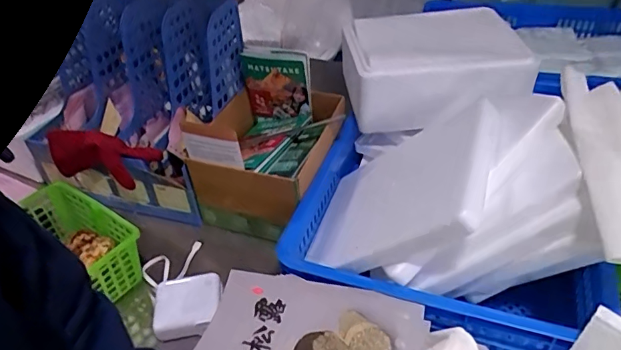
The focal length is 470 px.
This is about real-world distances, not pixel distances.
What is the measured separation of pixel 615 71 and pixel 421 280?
2.795 ft

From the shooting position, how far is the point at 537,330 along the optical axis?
0.52m

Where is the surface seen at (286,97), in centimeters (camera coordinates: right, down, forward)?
(-4.1, -13.3, 81.9)

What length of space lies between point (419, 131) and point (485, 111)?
14.1cm

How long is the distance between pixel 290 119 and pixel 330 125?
12.4 centimetres

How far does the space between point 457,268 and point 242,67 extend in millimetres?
478

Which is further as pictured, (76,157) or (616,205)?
(76,157)

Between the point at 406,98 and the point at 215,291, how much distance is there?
1.382ft

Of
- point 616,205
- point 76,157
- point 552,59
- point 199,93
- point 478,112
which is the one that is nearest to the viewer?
point 616,205

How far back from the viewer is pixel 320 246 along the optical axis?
0.74 m

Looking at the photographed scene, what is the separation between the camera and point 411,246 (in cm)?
56.2

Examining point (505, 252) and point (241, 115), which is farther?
point (241, 115)

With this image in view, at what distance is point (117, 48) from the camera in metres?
0.82

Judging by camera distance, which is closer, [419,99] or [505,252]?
[505,252]

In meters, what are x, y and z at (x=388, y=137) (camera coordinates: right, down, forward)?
(0.138, -0.065, 0.834)

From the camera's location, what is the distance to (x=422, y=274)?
57.5 centimetres

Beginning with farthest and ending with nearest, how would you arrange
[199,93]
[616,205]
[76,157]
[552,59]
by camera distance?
[552,59] > [199,93] > [76,157] > [616,205]

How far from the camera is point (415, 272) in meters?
0.57

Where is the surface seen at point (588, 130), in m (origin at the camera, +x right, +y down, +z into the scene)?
(0.350, -0.056, 0.598)

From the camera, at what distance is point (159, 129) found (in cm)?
80.4

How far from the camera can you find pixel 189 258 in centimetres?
74.5

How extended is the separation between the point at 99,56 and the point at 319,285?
57.2 cm

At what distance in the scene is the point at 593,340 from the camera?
49.4 cm
